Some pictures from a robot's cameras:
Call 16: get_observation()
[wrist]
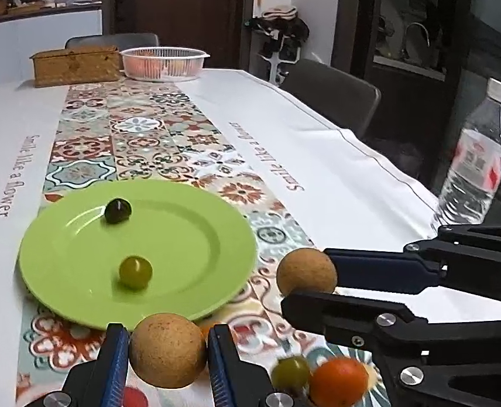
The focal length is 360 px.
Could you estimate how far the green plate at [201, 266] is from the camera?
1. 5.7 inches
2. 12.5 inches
2. 12.5 inches
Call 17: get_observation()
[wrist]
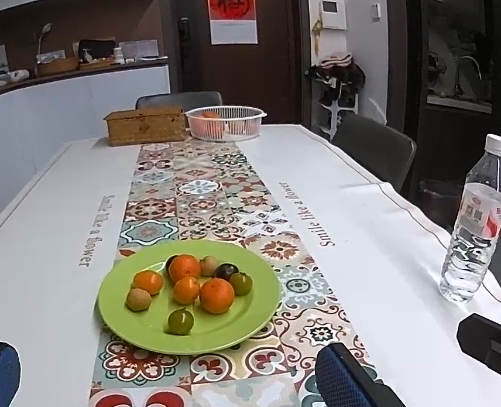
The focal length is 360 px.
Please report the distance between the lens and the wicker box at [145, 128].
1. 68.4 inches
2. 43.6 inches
2. 43.6 inches
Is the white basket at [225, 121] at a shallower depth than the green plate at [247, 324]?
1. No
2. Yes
1. No
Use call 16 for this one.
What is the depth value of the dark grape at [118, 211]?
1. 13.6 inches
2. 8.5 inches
1. 13.6 inches
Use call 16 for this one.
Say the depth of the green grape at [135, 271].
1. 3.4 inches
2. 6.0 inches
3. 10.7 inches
3. 10.7 inches
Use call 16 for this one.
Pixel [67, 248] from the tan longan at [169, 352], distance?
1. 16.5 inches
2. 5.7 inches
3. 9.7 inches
3. 9.7 inches
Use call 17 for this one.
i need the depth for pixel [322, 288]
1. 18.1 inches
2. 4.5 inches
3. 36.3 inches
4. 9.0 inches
1. 18.1 inches
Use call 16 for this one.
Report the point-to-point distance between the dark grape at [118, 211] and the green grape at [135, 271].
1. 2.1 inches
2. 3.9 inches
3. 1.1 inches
2. 3.9 inches
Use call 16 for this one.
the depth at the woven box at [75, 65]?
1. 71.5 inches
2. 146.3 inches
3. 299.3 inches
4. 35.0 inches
4. 35.0 inches
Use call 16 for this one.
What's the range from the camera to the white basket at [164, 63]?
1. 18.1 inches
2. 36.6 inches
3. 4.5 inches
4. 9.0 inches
2. 36.6 inches
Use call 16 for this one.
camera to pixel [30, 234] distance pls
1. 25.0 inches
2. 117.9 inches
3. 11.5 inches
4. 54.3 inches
3. 11.5 inches
